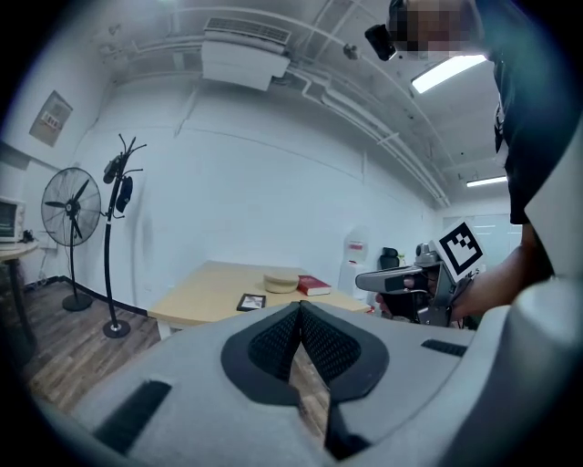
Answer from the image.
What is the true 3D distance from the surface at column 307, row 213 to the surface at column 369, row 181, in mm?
about 1286 mm
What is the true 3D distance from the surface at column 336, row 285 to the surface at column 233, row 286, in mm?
about 1444 mm
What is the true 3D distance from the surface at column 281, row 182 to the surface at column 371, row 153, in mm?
about 1826 mm
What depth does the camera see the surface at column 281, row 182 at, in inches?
about 58.9 in
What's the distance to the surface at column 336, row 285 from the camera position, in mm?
about 1765 mm
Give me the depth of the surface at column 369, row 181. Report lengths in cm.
about 200.2 cm
